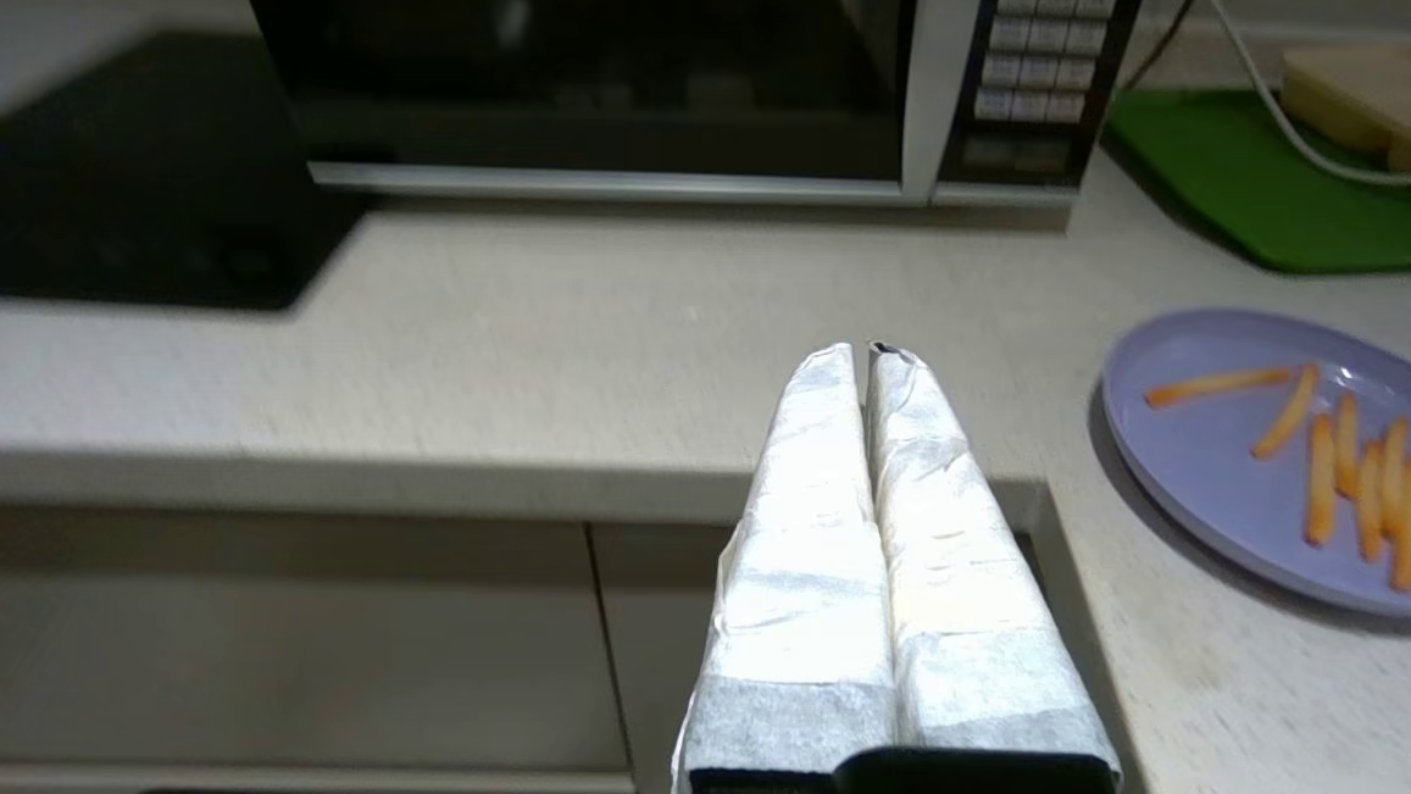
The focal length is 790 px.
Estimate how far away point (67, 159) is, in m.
0.54
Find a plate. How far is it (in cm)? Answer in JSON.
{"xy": [1227, 494], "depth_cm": 36.3}
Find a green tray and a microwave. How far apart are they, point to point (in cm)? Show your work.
Green tray: pixel (1195, 140), depth: about 63.5 cm
Microwave: pixel (723, 88), depth: about 45.2 cm
Difference in the image plane: about 37.1 cm
Depth difference = 63.5 - 45.2 = 18.3 cm
Total distance = sqrt(difference in the image plane^2 + depth difference^2) = sqrt(37.1^2 + 18.3^2) = 41.4 cm
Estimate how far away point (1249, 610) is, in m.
0.32
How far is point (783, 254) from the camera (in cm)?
49.4
